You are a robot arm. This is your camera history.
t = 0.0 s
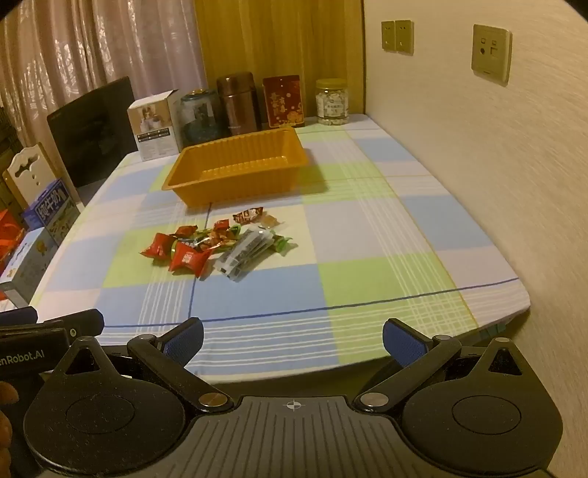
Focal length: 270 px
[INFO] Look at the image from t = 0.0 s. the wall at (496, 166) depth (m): 0.32
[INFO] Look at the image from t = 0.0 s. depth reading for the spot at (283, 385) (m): 0.27
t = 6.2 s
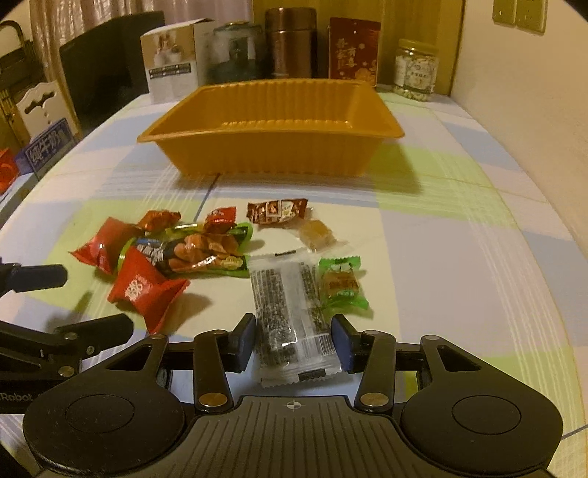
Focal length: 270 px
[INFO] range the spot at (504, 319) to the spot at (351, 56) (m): 0.54
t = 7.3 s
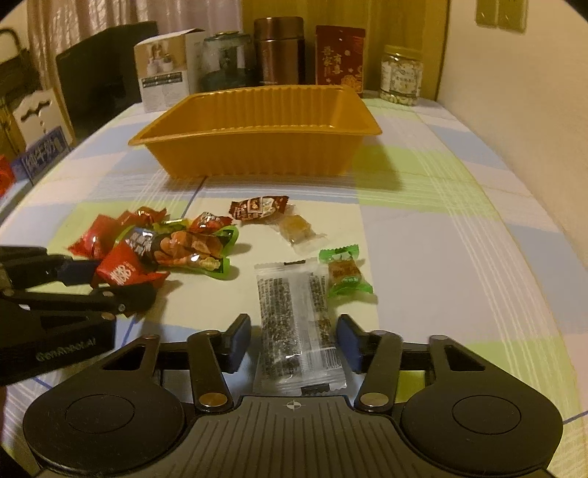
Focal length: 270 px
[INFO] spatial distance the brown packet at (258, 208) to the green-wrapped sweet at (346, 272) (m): 0.10
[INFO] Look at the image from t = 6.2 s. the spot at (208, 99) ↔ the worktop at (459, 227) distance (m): 0.39
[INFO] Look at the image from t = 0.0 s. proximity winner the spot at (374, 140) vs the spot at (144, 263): spot at (144, 263)
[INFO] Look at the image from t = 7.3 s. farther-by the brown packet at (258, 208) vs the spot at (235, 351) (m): 0.13
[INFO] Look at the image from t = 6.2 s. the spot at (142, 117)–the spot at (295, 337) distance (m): 0.57
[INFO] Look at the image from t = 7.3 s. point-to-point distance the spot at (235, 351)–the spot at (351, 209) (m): 0.19
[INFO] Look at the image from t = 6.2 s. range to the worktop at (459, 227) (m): 0.23
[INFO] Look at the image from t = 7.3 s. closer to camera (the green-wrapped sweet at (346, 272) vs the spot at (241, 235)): green-wrapped sweet at (346, 272)
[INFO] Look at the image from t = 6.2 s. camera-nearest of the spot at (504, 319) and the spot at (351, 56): spot at (504, 319)
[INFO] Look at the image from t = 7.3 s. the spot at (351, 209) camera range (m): 0.25
